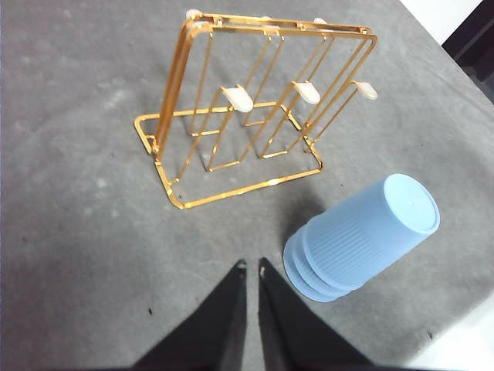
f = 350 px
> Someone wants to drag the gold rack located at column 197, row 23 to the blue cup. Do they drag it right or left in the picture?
Right
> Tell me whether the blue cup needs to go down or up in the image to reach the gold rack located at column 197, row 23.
Up
